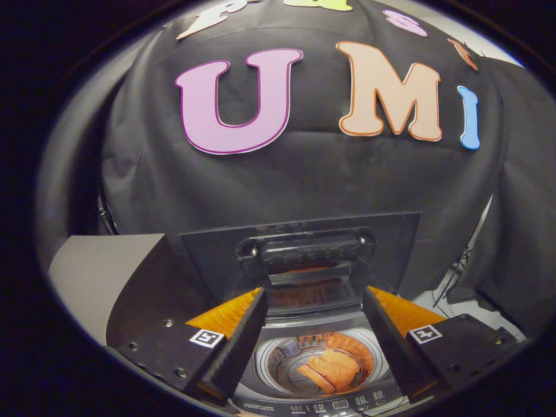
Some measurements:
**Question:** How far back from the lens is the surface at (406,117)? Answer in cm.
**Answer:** 32

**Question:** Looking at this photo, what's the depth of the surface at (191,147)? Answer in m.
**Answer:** 0.43

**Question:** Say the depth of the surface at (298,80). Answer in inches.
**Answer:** 12

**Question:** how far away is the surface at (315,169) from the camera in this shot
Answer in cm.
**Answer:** 42

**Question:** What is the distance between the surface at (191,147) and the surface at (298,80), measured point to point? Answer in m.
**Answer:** 0.31

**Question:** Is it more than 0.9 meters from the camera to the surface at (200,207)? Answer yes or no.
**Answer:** No

